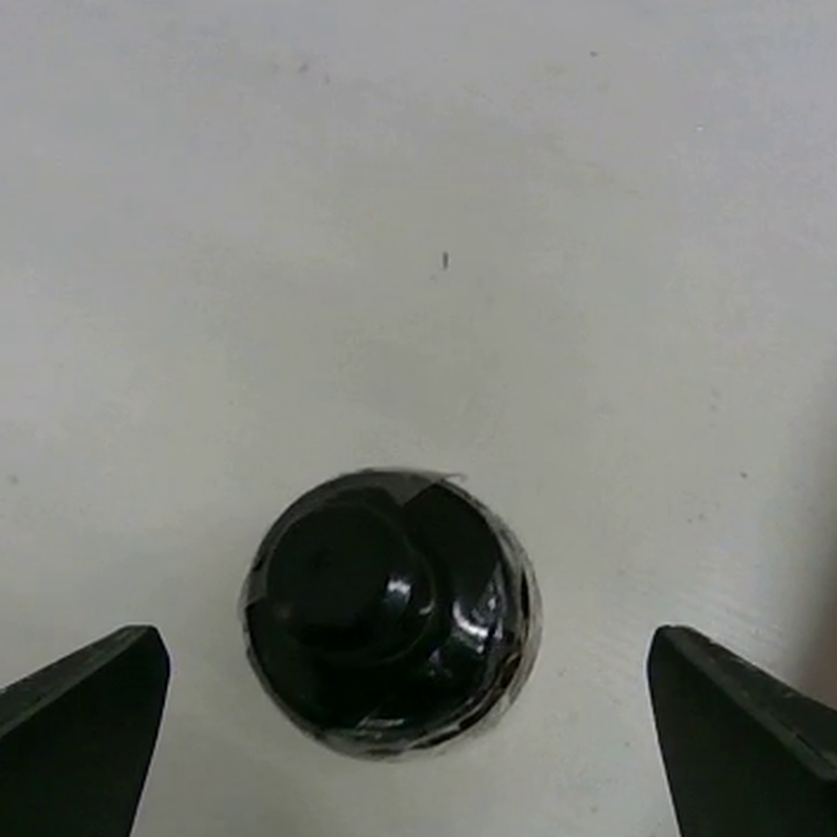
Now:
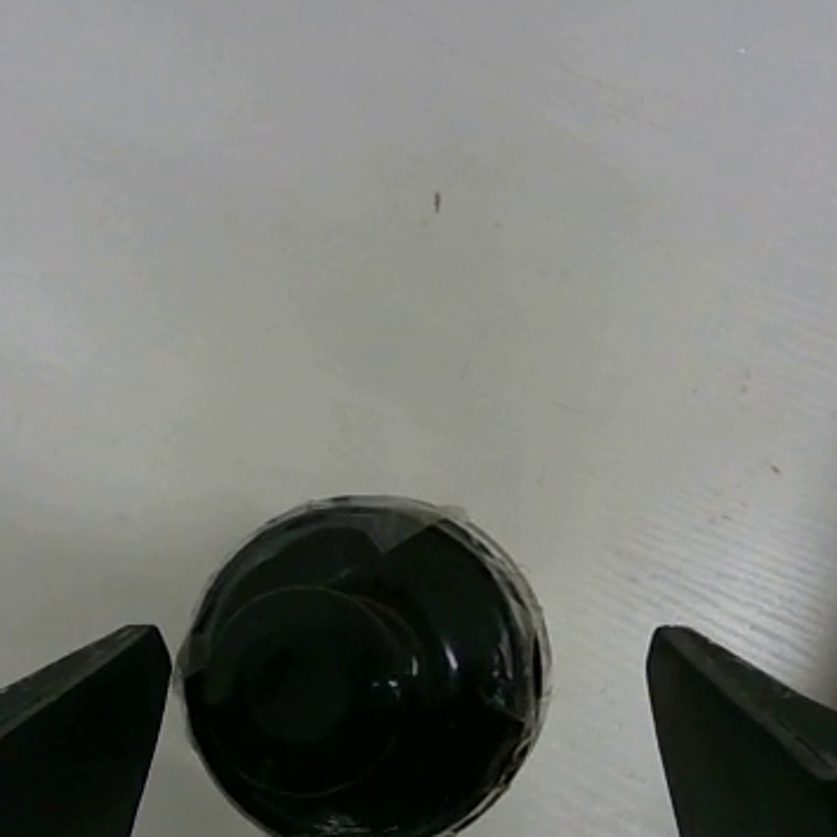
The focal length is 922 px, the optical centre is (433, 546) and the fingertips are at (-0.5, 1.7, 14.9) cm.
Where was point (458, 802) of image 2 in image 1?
[461, 694]
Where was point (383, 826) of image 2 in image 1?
[402, 718]
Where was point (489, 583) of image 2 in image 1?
[485, 530]
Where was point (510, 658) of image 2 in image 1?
[502, 585]
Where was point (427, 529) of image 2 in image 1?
[434, 486]
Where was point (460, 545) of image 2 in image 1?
[462, 500]
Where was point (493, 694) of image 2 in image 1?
[492, 614]
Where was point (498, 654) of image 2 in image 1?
[493, 582]
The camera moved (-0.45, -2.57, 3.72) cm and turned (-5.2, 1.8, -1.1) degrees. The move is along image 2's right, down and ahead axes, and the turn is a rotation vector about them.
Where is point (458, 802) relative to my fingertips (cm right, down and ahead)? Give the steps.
In image 1: (461, 694)
Lens distortion: small
Corrected for the turn = (461, 694) rotated by (5.2, -1.8, 1.1) degrees = (430, 609)
Disparity in y = 609 − 802 = -193 px
Pixels from centre = 609 − 546 = 63 px
Depth = (focal length × move down − pixels from centre × move ahead) ÷ disparity = (922 × (-2.57) − 63 × 3.72) ÷ (-193) = (-2369.54 − 234.36) ÷ (-193) = -2603.9 ÷ (-193) = 13.5 cm
Right of the camera = (x − centre x) × depth ÷ focal length = (458 − 433) × 13.5 ÷ 922 = 0.4 cm
Down from the camera = (y − centre y) × depth ÷ focal length = (802 − 546) × 13.5 ÷ 922 = 3.7 cm
Offset = (right, down, depth) − fingertips = (0.4, 3.7, 13.5) − (-0.5, 1.7, 14.9) = (0.9, 2.0, -1.4) cm
Between the fingers? maybe
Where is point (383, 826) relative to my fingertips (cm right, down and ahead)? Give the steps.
In image 1: (402, 718)
Lens distortion: small
Corrected for the turn = (402, 718) rotated by (5.2, -1.8, 1.1) degrees = (371, 632)
Disparity in y = 632 − 826 = -194 px
Pixels from centre = 632 − 546 = 86 px
Depth = (focal length × move down − pixels from centre × move ahead) ÷ disparity = (922 × (-2.57) − 86 × 3.72) ÷ (-194) = (-2369.54 − 319.92) ÷ (-194) = -2689.46 ÷ (-194) = 13.9 cm
Right of the camera = (x − centre x) × depth ÷ focal length = (383 − 433) × 13.9 ÷ 922 = -0.8 cm
Down from the camera = (y − centre y) × depth ÷ focal length = (826 − 546) × 13.9 ÷ 922 = 4.2 cm
Offset = (right, down, depth) − fingertips = (-0.8, 4.2, 13.9) − (-0.5, 1.7, 14.9) = (-0.3, 2.5, -1.0) cm
Between the fingers? maybe
